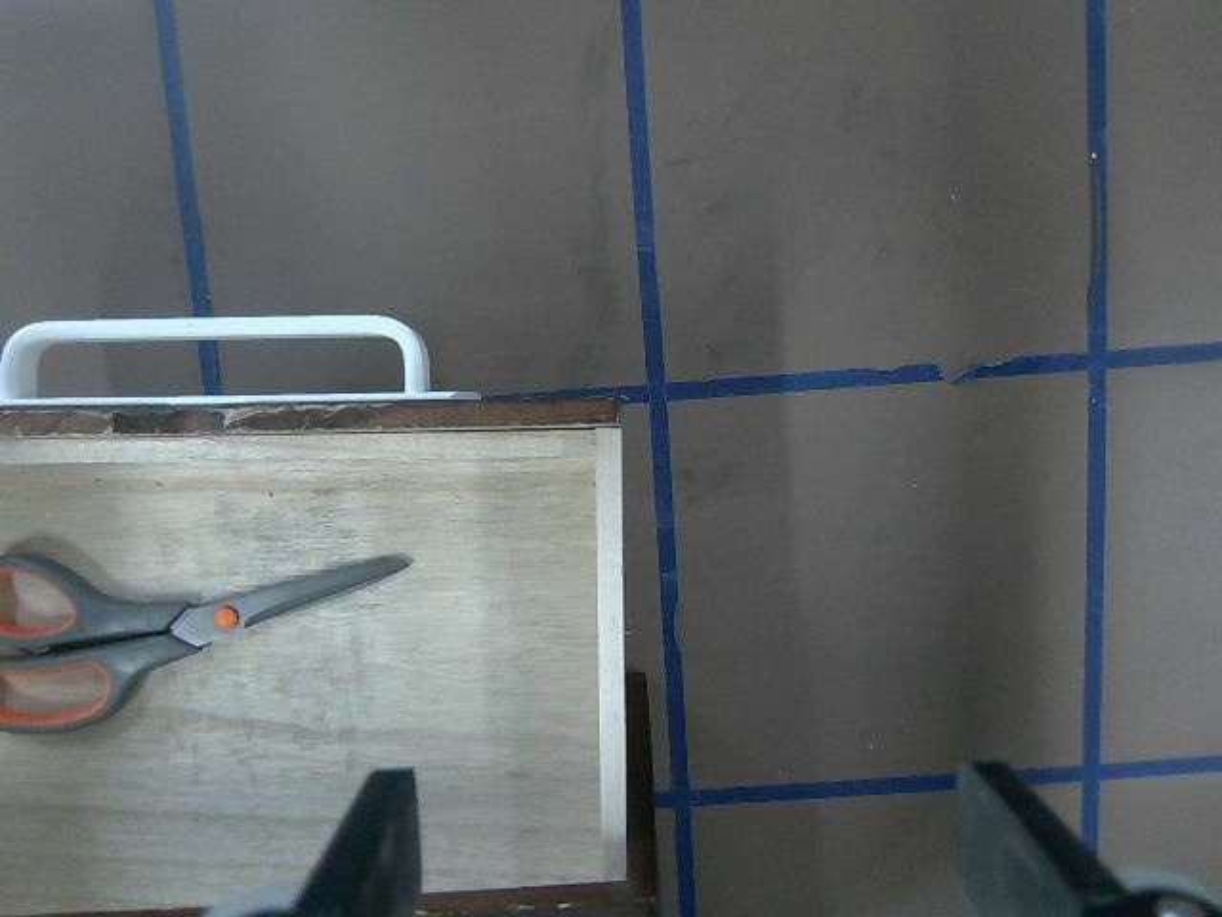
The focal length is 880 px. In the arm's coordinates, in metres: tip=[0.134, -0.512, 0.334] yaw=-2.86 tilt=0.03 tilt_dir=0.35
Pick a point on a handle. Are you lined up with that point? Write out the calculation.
Handle: pixel (58, 692)
Going straight down, the gripper lands at: (656, 506)
Error right in the picture: about -0.263 m
Error up in the picture: about -0.061 m
Picture right, in the arm's axes = (cos(yaw), sin(yaw)) = (cos(-2.86), sin(-2.86)) = (-0.961, -0.278)
Picture up, in the arm's axes = (-sin(yaw), cos(yaw)) = (0.278, -0.961)
Move = error right * picture right + error up * picture up = -0.263 * (-0.961, -0.278) + (-0.061) * (0.278, -0.961) = (0.236, 0.132) m
Goal = tip + move = (0.134, -0.512) + (0.236, 0.132) = (0.370, -0.380) m
Length of the move = sqrt(0.236^2 + 0.132^2) = 0.270 m
Lined up (within 0.02 m)? 0.270 >= 0.02, so no
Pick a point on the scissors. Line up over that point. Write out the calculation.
Scissors: pixel (90, 644)
Going straight down, the gripper lands at: (656, 506)
Error right in the picture: about -0.244 m
Error up in the picture: about -0.039 m
Picture right, in the arm's axes = (cos(yaw), sin(yaw)) = (cos(-2.86), sin(-2.86)) = (-0.961, -0.278)
Picture up, in the arm's axes = (-sin(yaw), cos(yaw)) = (0.278, -0.961)
Move = error right * picture right + error up * picture up = -0.244 * (-0.961, -0.278) + (-0.039) * (0.278, -0.961) = (0.224, 0.105) m
Goal = tip + move = (0.134, -0.512) + (0.224, 0.105) = (0.358, -0.407) m
Length of the move = sqrt(0.224^2 + 0.105^2) = 0.247 m
Lined up before the move (within 0.02 m)? 0.247 >= 0.02, so no
